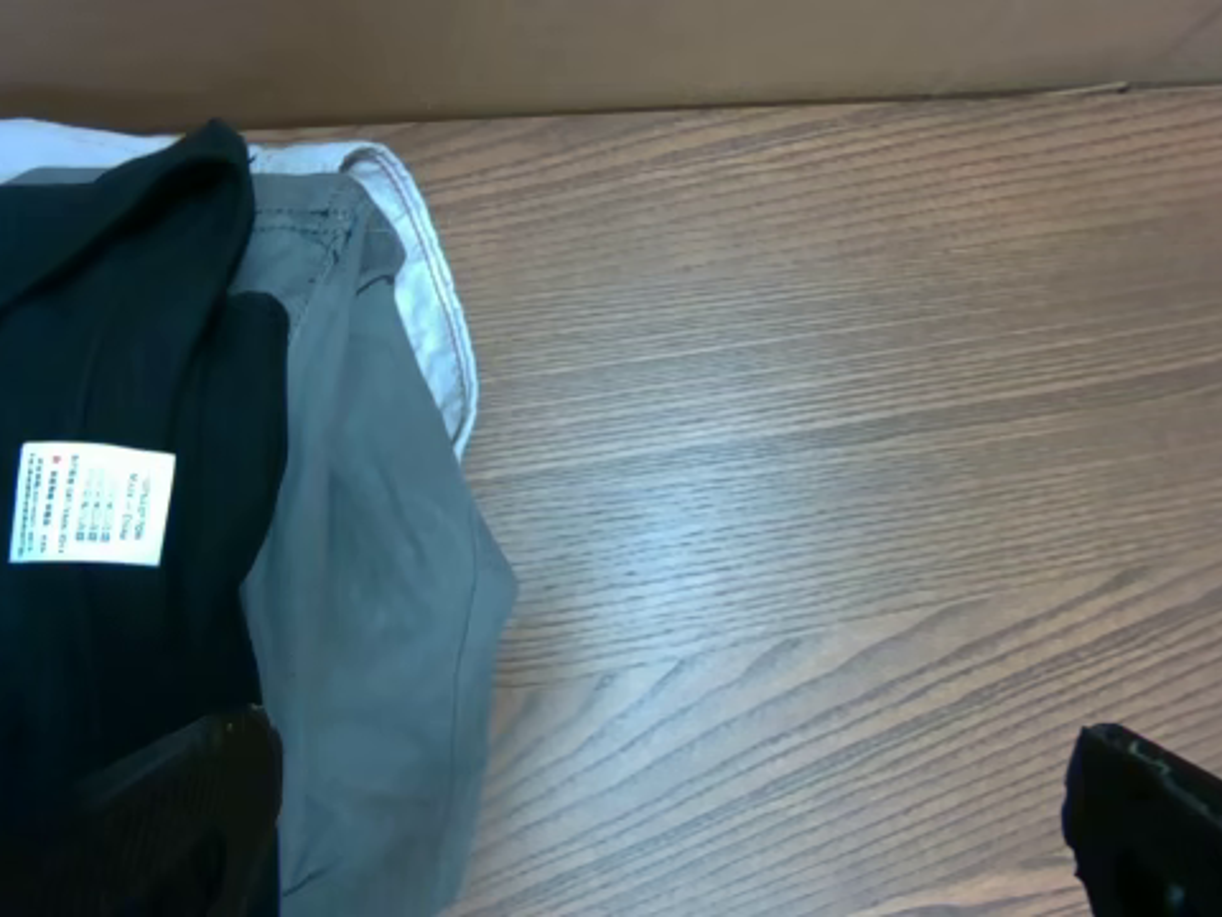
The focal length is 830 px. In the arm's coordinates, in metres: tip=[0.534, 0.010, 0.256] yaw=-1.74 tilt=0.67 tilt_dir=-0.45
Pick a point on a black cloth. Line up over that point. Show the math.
Black cloth: at (54, 327)
Spot straight below the gripper: (537, 653)
Error right in the image: about -0.127 m
Error up in the image: about 0.082 m
Image right, in the arm's axes = (cos(yaw), sin(yaw)) = (cos(-1.74), sin(-1.74)) = (-0.168, -0.986)
Image up, in the arm's axes = (-sin(yaw), cos(yaw)) = (0.986, -0.168)
Move = error right * image right + error up * image up = -0.127 * (-0.168, -0.986) + 0.082 * (0.986, -0.168) = (0.102, 0.111) m
New position = tip + move = (0.534, 0.010) + (0.102, 0.111) = (0.636, 0.121) m
Length of the move = sqrt(0.102^2 + 0.111^2) = 0.151 m
Lined up before the move (within 0.02 m)? 0.151 >= 0.02, so no
